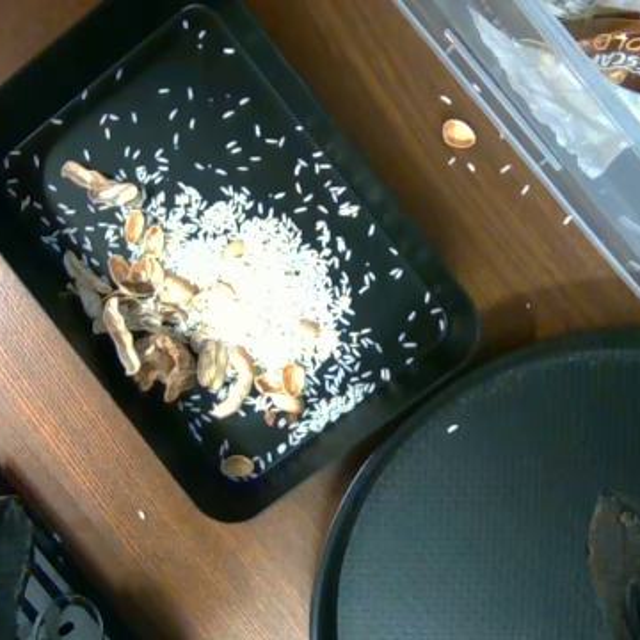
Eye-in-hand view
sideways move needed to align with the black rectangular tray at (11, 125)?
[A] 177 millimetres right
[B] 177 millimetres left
B
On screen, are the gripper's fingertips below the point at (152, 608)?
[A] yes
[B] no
B
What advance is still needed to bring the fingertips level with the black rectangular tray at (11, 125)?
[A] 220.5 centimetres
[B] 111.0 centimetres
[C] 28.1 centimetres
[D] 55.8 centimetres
C
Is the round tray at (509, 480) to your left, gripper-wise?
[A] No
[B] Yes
A
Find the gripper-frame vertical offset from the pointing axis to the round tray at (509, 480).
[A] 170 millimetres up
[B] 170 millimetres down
B
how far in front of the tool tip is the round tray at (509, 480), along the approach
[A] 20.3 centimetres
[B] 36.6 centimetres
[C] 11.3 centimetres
A
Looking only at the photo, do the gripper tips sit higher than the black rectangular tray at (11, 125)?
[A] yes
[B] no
B
